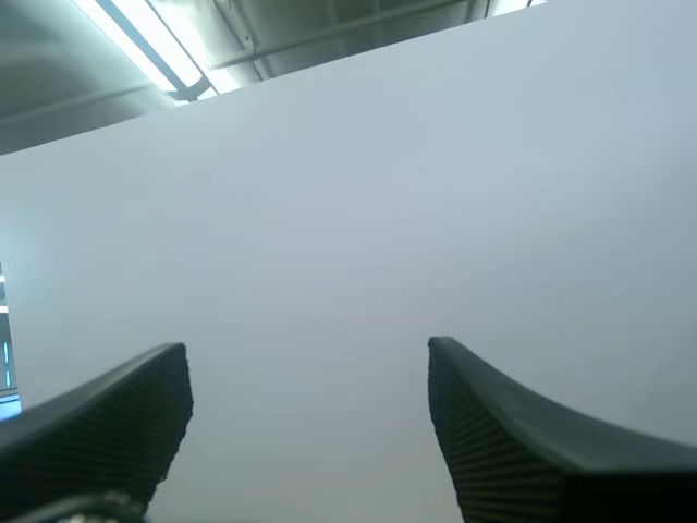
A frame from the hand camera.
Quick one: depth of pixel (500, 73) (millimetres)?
527 millimetres
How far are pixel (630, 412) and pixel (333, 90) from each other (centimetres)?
52.2 centimetres
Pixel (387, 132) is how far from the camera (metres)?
0.537 metres
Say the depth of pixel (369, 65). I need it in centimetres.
55.3 centimetres
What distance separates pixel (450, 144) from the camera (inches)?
20.6 inches
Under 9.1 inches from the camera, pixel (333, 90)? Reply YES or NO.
NO
